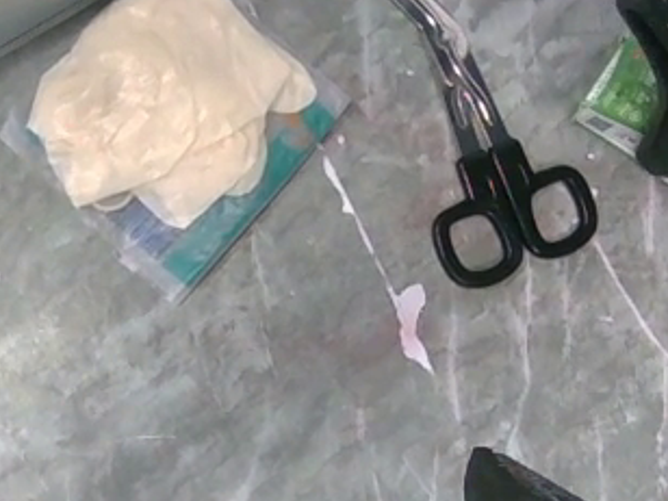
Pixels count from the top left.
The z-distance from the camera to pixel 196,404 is 33.0 centimeters.
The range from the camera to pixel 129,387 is 32.6 centimeters.
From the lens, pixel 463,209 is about 35.4 centimeters away.
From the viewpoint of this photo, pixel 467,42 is 36.2 centimeters away.
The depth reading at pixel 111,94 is 32.2 centimeters.
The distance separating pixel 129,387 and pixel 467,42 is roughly 17.7 centimeters.
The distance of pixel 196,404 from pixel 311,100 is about 11.6 centimeters.
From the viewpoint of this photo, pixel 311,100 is 34.5 centimeters away.
